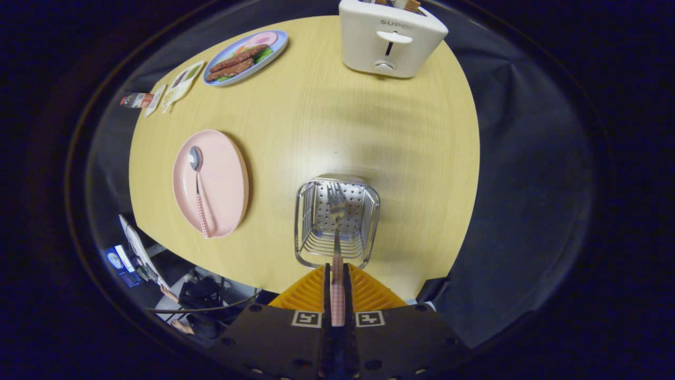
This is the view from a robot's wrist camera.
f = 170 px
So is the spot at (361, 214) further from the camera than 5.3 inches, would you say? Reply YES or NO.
YES.

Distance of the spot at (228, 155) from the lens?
The camera is 9.3 inches from the spot at (228, 155).

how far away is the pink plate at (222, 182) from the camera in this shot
I'd estimate 9.7 inches.

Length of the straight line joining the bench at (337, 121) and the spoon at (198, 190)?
The distance is about 12.0 inches.

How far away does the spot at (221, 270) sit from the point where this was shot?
The camera is 10.8 inches from the spot at (221, 270).

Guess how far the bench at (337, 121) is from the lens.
It's 9.3 inches away.

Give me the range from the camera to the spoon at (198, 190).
The spoon at (198, 190) sits about 9.7 inches away.

